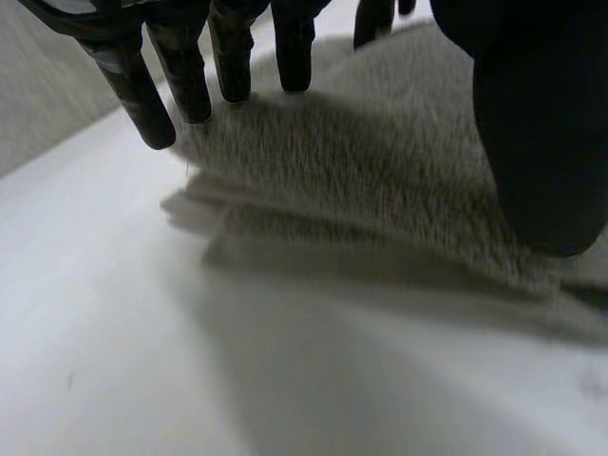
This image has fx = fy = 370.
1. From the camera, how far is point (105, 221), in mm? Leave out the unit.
281
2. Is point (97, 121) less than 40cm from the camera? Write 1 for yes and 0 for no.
0
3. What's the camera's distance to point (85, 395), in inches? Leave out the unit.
6
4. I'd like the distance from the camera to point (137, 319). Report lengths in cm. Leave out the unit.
19
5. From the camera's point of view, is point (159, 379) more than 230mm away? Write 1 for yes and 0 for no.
0
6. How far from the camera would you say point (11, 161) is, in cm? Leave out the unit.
54
